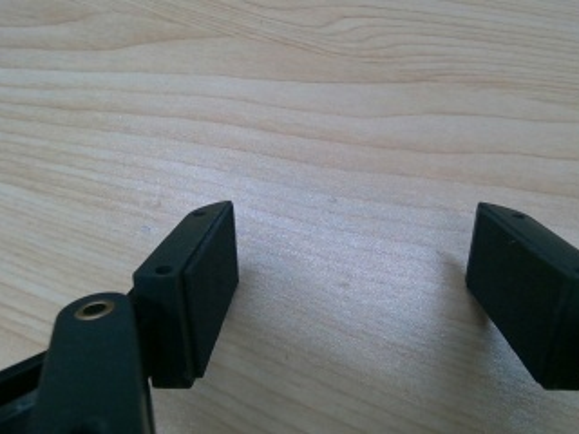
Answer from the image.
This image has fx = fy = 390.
What is the depth value of the surface at [142, 279]?
1. 67 millimetres
2. 147 millimetres
3. 99 millimetres
4. 46 millimetres
Answer: 1
Who is nearer to the camera, the surface at [467, 328] or the surface at [212, 275]?
1. the surface at [467, 328]
2. the surface at [212, 275]
Answer: 2
Distance of the surface at [319, 76] from the lens?
1. 144 millimetres
2. 610 millimetres
3. 1254 millimetres
4. 296 millimetres
Answer: 1
How distant is the surface at [552, 223] from the surface at [212, 275]?
1. 101 millimetres
2. 49 millimetres
Answer: 1
How far is the surface at [467, 328] away from the surface at [422, 357]?
1. 15 millimetres
2. 55 millimetres
3. 29 millimetres
Answer: 1
What is the true 3D distance from the surface at [319, 76] to the surface at [485, 259]?
1. 92 millimetres
2. 51 millimetres
Answer: 1
I wonder if the surface at [485, 259] is further away from the camera than the surface at [552, 223].
1. No
2. Yes
Answer: 1
